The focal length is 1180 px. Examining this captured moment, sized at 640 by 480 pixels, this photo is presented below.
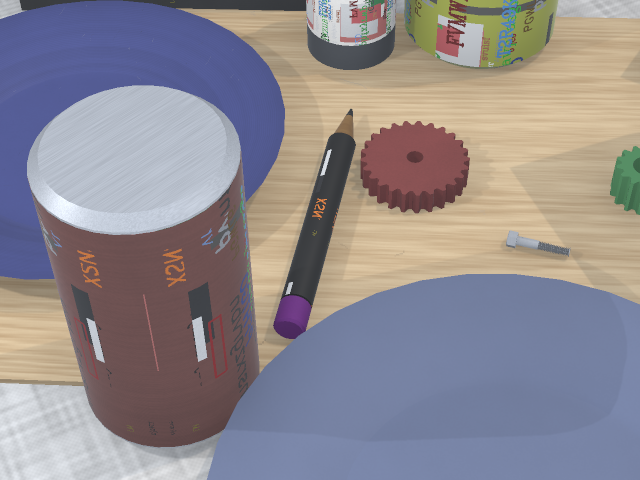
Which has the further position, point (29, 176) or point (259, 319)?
point (259, 319)

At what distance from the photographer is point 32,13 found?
585 mm

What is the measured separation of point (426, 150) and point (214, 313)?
0.17m

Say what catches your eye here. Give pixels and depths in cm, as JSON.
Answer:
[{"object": "can", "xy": [150, 259], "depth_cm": 35.3}, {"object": "marker", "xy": [316, 233], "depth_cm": 48.6}]

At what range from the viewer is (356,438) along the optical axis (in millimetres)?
427

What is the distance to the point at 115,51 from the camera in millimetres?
577

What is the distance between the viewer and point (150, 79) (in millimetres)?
569

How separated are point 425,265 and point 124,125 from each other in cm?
16.7

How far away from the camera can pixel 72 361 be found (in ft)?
1.51

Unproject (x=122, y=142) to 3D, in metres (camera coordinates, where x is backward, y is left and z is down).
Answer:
(-0.364, 0.061, -0.030)

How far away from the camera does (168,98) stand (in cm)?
37.8

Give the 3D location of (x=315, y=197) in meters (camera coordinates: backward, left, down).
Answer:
(-0.502, 0.002, -0.018)

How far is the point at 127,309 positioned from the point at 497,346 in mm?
152

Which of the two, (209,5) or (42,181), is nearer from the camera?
(42,181)

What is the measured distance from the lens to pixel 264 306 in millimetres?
477

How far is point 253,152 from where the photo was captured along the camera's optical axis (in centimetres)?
51.7

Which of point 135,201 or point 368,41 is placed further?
point 368,41

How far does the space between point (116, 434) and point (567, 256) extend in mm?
199
